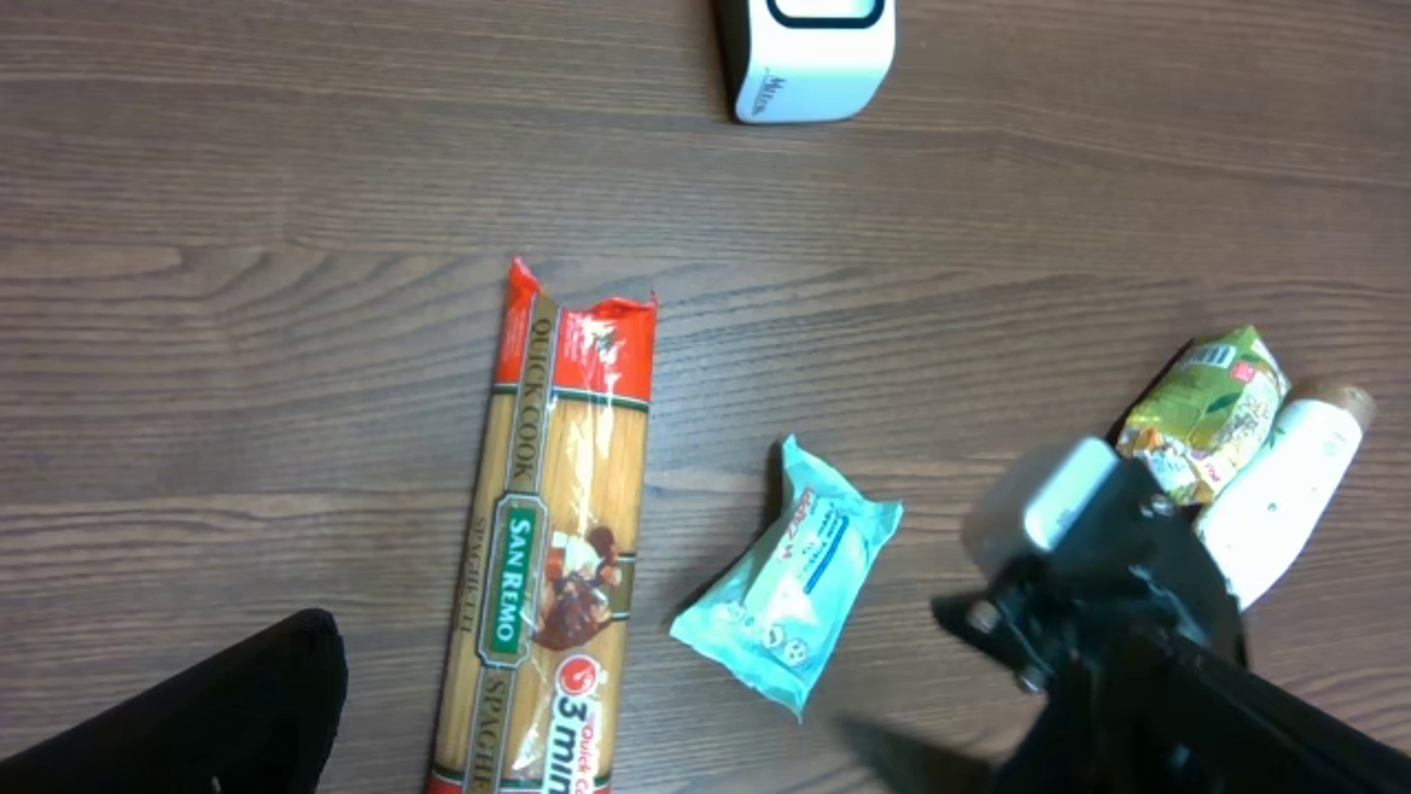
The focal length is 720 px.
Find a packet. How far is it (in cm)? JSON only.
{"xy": [761, 625], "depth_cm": 36.8}
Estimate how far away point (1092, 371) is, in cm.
48.2
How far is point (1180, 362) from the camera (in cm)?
49.0
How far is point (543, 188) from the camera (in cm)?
40.4
